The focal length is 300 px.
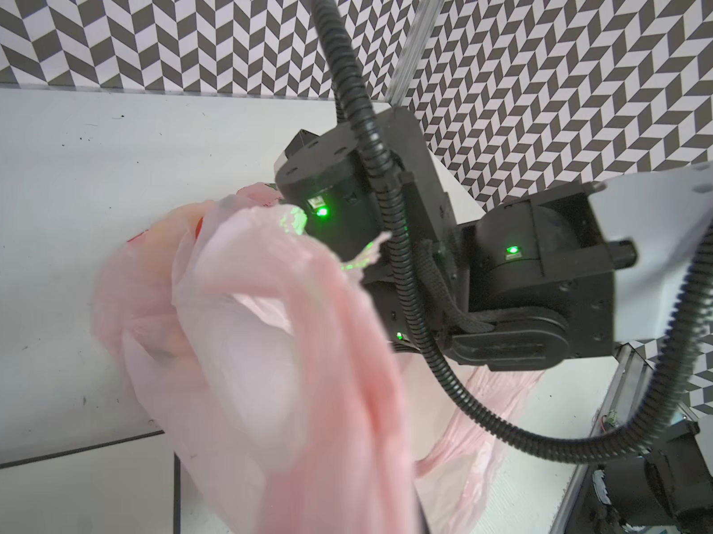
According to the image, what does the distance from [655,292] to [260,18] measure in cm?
57.5

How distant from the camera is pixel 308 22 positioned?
1.721ft

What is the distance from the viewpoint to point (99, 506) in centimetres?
19.5

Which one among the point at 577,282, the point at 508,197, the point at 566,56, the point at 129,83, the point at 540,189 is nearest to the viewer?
the point at 577,282

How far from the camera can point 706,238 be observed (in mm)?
84

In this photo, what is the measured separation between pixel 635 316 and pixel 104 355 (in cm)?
34.6

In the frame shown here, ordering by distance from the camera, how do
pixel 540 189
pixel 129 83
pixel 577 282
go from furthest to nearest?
pixel 540 189
pixel 129 83
pixel 577 282

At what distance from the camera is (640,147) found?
1.482 ft

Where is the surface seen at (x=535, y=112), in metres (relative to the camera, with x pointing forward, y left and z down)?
(0.546, -0.329, -0.263)

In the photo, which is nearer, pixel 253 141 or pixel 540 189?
pixel 253 141

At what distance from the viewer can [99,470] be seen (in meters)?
0.204

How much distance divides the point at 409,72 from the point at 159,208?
1.962ft

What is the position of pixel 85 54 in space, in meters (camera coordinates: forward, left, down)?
(0.402, 0.321, -0.234)

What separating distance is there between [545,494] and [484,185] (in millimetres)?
539

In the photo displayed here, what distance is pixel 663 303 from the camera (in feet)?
0.353

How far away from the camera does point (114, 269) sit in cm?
28.9

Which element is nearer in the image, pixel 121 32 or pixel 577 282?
pixel 577 282

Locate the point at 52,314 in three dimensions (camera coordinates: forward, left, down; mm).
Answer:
(255, 241, 37)

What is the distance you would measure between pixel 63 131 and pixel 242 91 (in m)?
0.263

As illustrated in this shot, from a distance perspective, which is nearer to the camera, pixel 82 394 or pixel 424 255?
pixel 424 255

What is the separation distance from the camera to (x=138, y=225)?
1.069ft

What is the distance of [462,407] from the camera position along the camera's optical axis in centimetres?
12.7

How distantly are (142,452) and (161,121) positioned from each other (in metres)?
0.374
